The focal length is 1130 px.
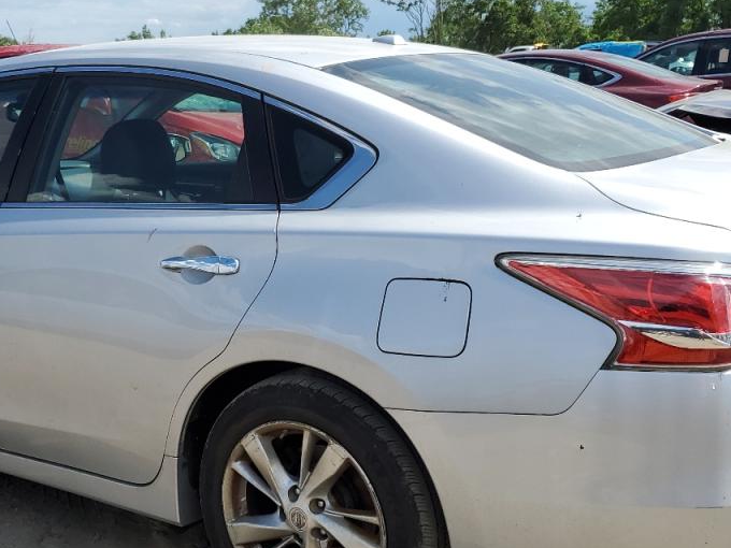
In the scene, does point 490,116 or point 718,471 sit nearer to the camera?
point 718,471

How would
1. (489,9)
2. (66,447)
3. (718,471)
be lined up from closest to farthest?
(718,471) < (66,447) < (489,9)

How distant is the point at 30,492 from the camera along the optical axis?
419cm

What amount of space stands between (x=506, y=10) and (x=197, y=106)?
4582 cm

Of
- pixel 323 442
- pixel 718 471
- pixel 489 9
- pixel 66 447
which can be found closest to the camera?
pixel 718 471

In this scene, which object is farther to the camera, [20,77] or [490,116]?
[20,77]

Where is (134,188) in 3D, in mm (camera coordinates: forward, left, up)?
(3407, 701, 260)

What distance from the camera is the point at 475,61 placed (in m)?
3.86

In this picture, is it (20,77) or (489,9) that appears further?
(489,9)

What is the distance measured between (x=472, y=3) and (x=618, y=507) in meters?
47.4

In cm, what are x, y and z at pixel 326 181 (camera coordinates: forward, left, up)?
(305, 11, 25)

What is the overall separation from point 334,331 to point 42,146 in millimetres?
1402

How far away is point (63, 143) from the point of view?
3.62 metres

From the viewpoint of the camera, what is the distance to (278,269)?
116 inches

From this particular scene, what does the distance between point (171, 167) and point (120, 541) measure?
1.33 meters

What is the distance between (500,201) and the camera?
2.79m

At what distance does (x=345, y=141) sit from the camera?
305 centimetres

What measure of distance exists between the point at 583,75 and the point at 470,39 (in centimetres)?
3646

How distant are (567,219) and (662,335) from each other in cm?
37

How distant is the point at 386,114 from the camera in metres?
3.04

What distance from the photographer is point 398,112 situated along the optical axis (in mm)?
3053

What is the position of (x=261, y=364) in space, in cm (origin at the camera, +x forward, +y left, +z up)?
(303, 28, -25)

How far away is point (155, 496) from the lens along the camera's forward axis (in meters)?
3.30
